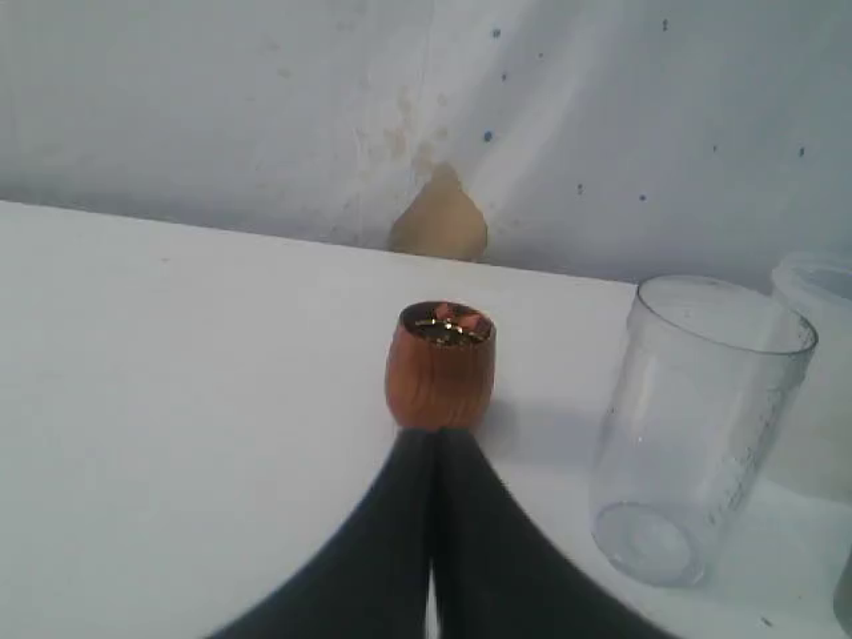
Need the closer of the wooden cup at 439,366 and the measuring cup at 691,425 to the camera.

the measuring cup

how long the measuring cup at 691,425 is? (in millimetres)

169 millimetres

